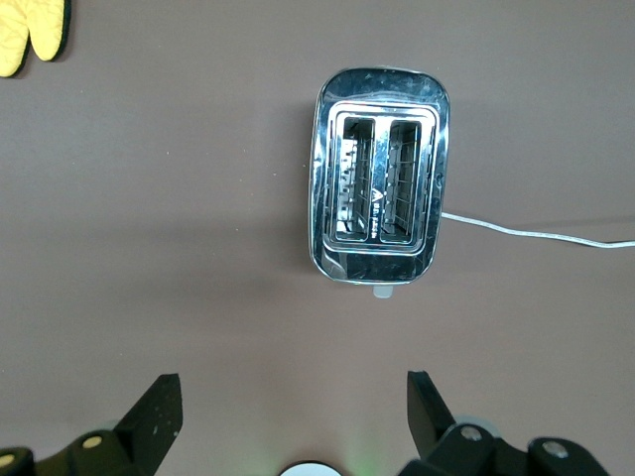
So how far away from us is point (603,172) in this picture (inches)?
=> 24.0
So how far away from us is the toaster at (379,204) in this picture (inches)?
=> 17.4
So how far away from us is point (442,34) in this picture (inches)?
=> 22.6
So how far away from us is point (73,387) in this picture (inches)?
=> 26.9
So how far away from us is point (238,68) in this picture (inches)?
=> 23.0
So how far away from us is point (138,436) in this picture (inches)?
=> 4.6
